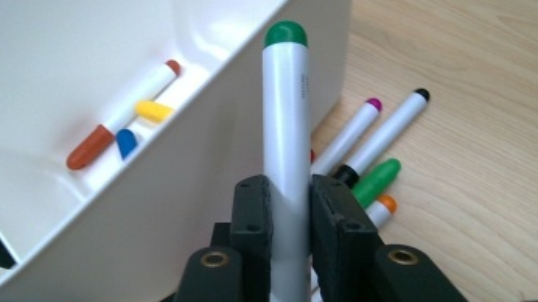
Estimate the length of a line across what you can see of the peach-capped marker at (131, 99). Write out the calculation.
True size ≈ 13.1 cm
Edges: (66, 165), (172, 59)
Size in the image = √((172 − 66)² + (165 − 59)²) = 150 px
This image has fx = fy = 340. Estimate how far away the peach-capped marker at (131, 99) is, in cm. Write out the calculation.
Depth = focal length × true size ÷ size in the image = 340 × 13.1 ÷ 150 = 29.7 cm
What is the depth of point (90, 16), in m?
0.253
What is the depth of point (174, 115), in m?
0.125
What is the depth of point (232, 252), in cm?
7.1
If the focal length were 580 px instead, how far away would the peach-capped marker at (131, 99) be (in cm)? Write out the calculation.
Depth = focal length × true size ÷ size in the image = 580 × 13.1 ÷ 150 = 50.7 cm
